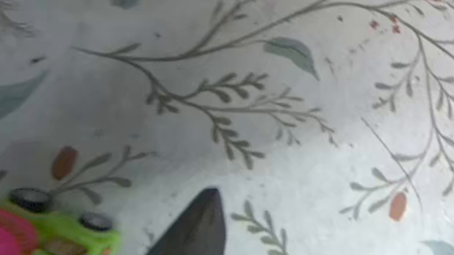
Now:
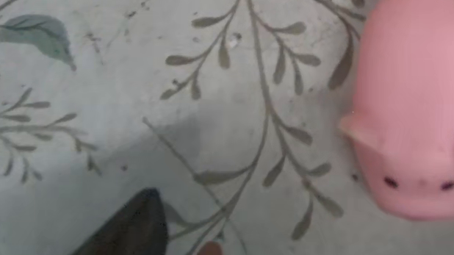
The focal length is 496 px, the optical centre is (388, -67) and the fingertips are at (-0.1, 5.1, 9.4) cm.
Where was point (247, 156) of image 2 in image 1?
[421, 148]
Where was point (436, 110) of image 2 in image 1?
out of view
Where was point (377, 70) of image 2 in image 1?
out of view
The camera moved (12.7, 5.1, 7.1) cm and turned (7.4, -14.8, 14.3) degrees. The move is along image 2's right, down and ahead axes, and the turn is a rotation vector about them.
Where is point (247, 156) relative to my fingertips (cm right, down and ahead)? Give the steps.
In image 1: (421, 148)
Lens distortion: small
Without the rotation = (421, 148) rotated by (-7.4, 14.8, -14.3) degrees = (631, 213)
Parallax in x = 631 − 247 = 384 px
Pixels from centre = 631 − 388 = 243 px
Depth = (focal length × move right − pixels from centre × move ahead) / parallax = (496 × 12.7 − 243 × 7.1) / 384 = (6299.2 − 1725.3) / 384 = 4573.9 / 384 = 11.9 cm
Right of the camera ≈ -3.4 cm
Down from the camera ≈ 5.0 cm
Offset = (right, down, depth) − fingertips = (-3.4, 5.0, 11.9) − (-0.1, 5.1, 9.4) = (-3.3, -0.1, 2.5) cm
Between the fingers? no
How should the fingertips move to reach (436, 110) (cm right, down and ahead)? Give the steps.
In image 1: out of view, so can't triangulate
Depth by eye ≈ 9.8 cm
Right of the camera ≈ 0.9 cm
Down from the camera ≈ 3.3 cm
Offset = (right, down, depth) − fingertips = (0.9, 3.3, 9.8) − (-0.1, 5.1, 9.4) = (1.0, -1.8, 0.4) cm
Between the fingers? maybe
